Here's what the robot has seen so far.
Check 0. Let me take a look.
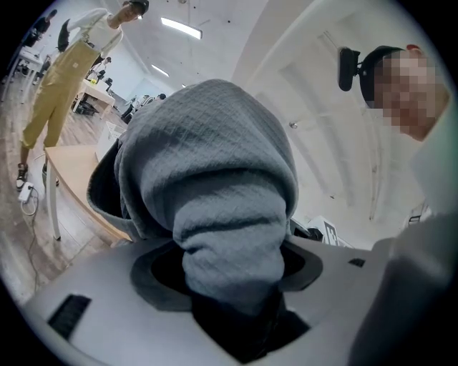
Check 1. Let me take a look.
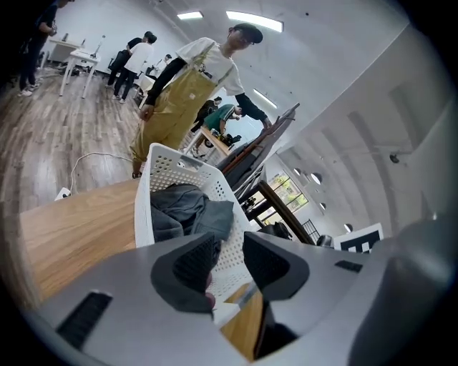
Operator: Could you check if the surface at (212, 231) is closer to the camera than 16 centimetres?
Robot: nope
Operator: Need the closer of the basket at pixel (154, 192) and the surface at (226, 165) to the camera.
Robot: the basket at pixel (154, 192)
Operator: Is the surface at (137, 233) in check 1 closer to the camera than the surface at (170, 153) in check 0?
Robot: nope
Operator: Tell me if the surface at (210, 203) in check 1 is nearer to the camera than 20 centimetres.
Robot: nope
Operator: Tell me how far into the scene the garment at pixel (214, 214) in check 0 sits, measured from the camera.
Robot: ~7.2 centimetres
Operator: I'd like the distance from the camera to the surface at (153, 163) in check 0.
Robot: ~8.0 centimetres
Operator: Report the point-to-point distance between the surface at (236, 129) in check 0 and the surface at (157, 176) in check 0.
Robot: ~7.3 centimetres
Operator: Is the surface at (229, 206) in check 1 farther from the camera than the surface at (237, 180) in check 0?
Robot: yep
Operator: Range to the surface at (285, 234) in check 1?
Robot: ~49.1 centimetres
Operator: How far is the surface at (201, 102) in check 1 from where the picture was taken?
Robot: ~67.7 centimetres
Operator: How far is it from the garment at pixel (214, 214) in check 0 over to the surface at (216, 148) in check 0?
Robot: ~4.7 centimetres
